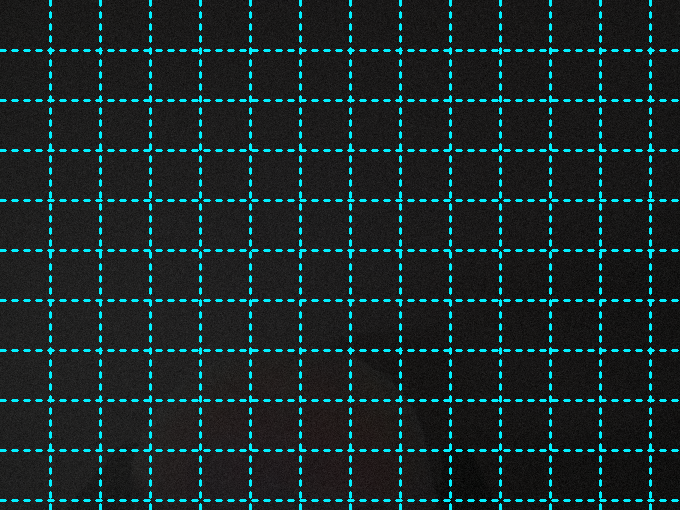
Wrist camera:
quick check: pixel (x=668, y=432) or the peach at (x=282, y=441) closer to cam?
The peach at (x=282, y=441)
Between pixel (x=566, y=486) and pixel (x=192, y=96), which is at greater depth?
Pixel (x=192, y=96)
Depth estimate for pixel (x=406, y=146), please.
18.3 cm
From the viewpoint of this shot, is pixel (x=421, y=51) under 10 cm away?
No
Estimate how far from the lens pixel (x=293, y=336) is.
19.2 cm
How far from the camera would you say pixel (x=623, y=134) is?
16.7 cm
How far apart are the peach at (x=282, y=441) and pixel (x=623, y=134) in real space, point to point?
12.9 cm
